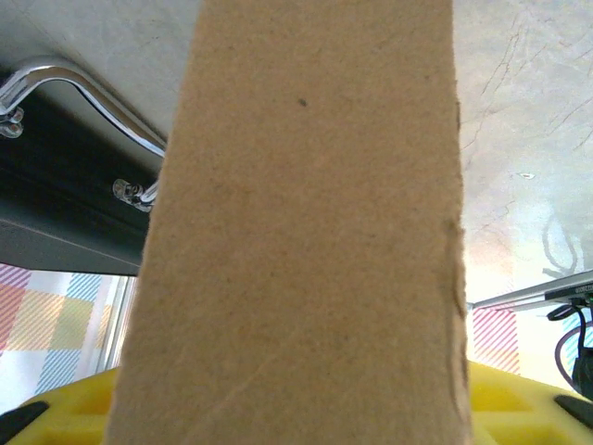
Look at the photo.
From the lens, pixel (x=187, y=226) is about 6.0 centimetres away.
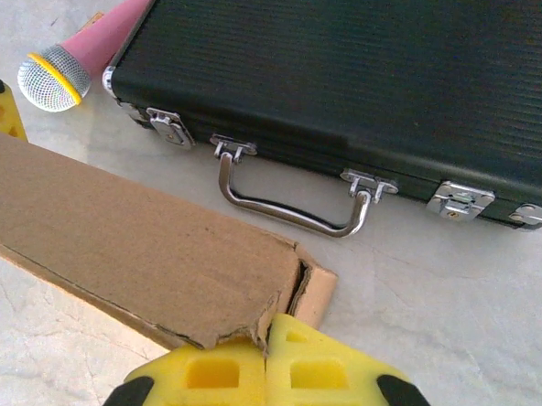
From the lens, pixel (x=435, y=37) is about 21.2 centimetres away.
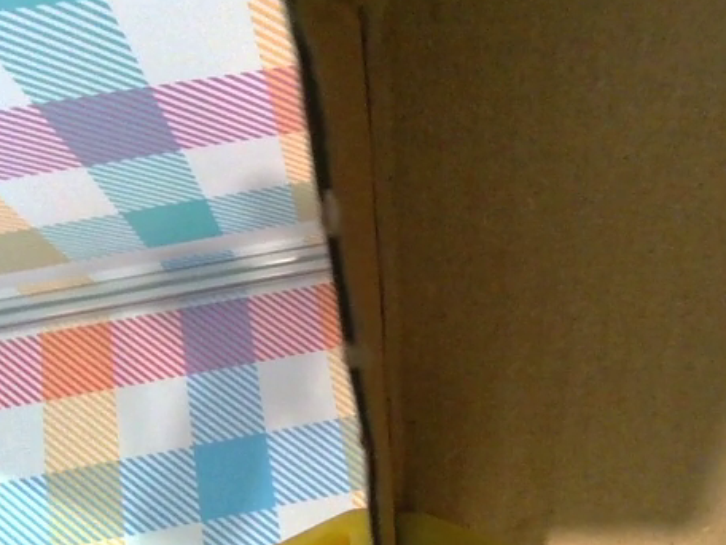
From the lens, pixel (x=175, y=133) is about 54.7 centimetres away.
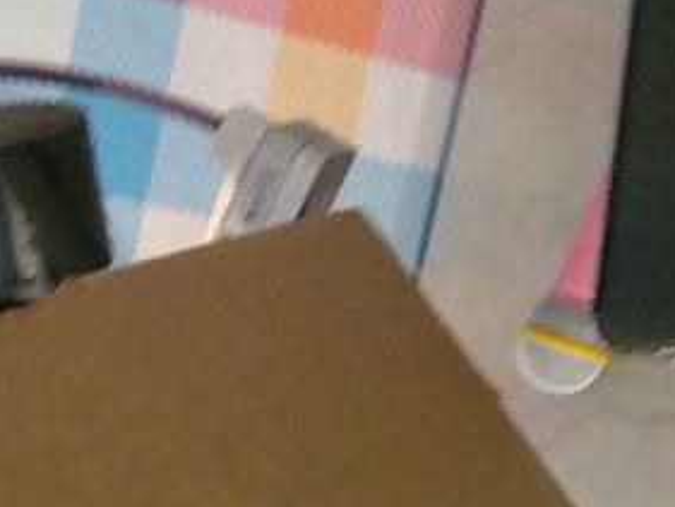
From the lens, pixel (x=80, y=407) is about 13.7 centimetres away.
